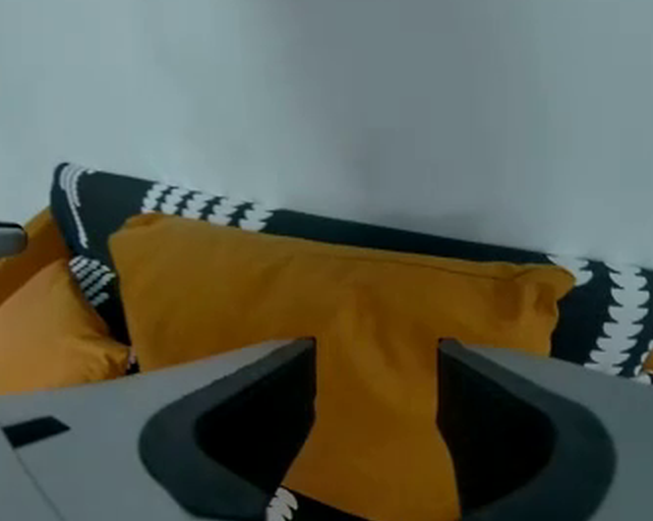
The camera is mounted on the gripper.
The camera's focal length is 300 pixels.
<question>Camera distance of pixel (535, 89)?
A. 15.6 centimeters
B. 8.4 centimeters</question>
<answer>A.</answer>
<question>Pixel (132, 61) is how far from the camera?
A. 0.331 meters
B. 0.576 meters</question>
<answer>A.</answer>
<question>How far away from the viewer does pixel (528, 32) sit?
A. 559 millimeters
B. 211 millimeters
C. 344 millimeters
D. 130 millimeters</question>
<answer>D.</answer>
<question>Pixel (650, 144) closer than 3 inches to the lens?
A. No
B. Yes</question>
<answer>A.</answer>
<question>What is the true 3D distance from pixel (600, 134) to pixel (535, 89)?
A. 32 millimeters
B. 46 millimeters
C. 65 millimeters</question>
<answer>C.</answer>
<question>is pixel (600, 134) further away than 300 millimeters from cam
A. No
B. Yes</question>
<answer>A.</answer>
